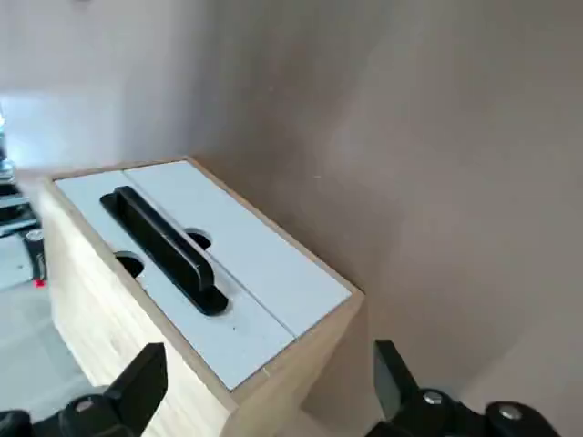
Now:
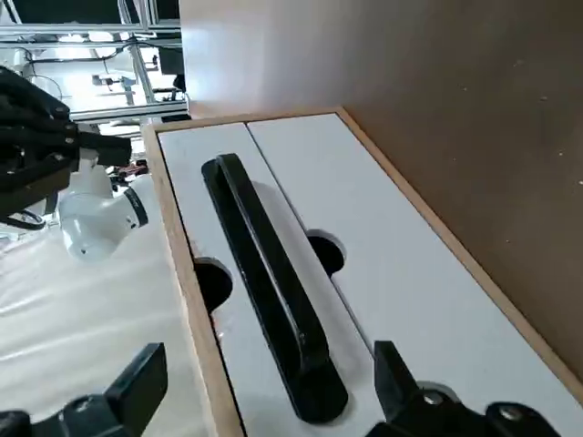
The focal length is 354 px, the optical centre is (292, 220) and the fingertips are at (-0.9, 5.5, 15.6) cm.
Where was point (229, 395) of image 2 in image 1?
[160, 313]
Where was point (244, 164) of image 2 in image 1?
[137, 191]
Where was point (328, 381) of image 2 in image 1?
[214, 296]
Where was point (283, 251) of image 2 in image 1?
[177, 231]
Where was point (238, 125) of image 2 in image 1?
[115, 172]
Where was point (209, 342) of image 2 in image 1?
[139, 291]
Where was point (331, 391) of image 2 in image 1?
[217, 299]
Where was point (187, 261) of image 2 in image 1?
[109, 254]
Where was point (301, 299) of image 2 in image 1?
[194, 251]
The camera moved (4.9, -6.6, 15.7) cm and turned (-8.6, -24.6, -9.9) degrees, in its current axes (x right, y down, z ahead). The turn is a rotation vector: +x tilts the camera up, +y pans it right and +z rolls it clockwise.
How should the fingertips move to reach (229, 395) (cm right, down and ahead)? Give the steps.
In image 1: (160, 313)
Lens distortion: small
Corrected for the turn = (160, 313) rotated by (8.6, 24.6, 9.9) degrees = (310, 244)
Parallax in y = 244 − 395 = -151 px
Pixels from centre = 244 − 220 = 24 px
Depth = (focal length × move down − pixels from centre × move ahead) ÷ parallax = (354 × (-6.6) − 24 × 15.7) ÷ (-151) = (-2336.4 − 376.8) ÷ (-151) = -2713.2 ÷ (-151) = 18.0 cm
Right of the camera = (x − centre x) × depth ÷ focal length = (229 − 292) × 18.0 ÷ 354 = -3.2 cm
Down from the camera = (y − centre y) × depth ÷ focal length = (395 − 220) × 18.0 ÷ 354 = 8.9 cm
From the fingertips = (right, down, depth) − fingertips = (-3.2, 8.9, 18.0) − (-0.9, 5.5, 15.6) = (-2.3, 3.4, 2.4) cm
Between the fingers? no
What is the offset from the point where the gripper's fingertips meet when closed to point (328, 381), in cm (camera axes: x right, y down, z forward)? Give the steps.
In image 1: (214, 296)
Lens distortion: small
Corrected for the turn = (214, 296) rotated by (8.6, 24.6, 9.9) degrees = (361, 240)
Parallax in y = 240 − 381 = -141 px
Pixels from centre = 240 − 220 = 20 px
Depth = (focal length × move down − pixels from centre × move ahead) ÷ parallax = (354 × (-6.6) − 20 × 15.7) ÷ (-141) = (-2336.4 − 314) ÷ (-141) = -2650.4 ÷ (-141) = 18.8 cm
Right of the camera ≈ 1.9 cm
Down from the camera ≈ 8.7 cm
From the fingertips = (right, down, depth) − fingertips = (1.9, 8.7, 18.8) − (-0.9, 5.5, 15.6) = (2.8, 3.2, 3.2) cm
Between the fingers? no
